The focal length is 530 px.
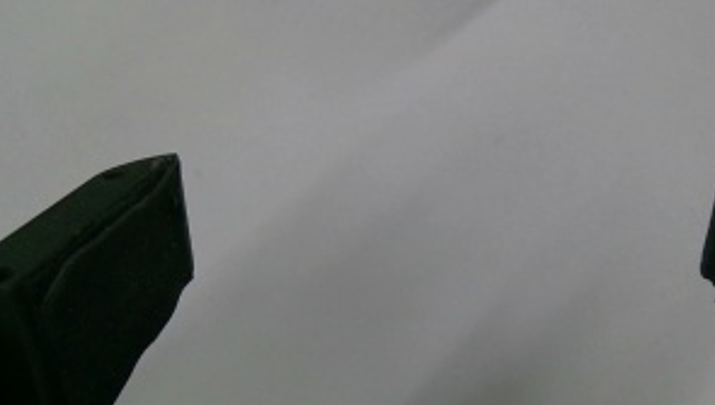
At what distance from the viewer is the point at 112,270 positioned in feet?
0.245

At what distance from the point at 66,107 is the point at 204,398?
0.139m

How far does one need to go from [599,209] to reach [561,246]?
19mm

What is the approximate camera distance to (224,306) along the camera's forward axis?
17.3 centimetres

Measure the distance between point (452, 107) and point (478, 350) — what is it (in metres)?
0.091

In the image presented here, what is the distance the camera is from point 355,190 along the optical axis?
186 millimetres

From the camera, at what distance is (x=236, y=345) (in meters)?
0.166

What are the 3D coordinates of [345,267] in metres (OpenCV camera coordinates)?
(-0.003, 0.021, 0.172)

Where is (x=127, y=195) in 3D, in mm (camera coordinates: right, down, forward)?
(-33, -1, 80)

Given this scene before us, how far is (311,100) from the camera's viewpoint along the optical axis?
0.210 metres

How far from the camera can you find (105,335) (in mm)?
73

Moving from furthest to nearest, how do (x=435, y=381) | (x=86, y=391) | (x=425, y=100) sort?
(x=425, y=100) → (x=435, y=381) → (x=86, y=391)

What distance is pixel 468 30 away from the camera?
216 mm

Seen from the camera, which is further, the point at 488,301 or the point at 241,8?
the point at 241,8

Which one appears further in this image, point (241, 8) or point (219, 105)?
point (241, 8)

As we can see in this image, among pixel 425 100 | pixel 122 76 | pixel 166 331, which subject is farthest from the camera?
pixel 122 76

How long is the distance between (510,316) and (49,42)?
0.234 metres

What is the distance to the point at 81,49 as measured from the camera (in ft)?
0.800

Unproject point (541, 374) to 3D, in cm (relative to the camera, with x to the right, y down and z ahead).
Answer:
(5.2, 4.9, 14.7)

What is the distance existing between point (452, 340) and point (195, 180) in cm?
10.8

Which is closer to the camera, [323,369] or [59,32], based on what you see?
[323,369]

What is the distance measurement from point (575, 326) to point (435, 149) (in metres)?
0.076

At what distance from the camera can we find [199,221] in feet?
0.623
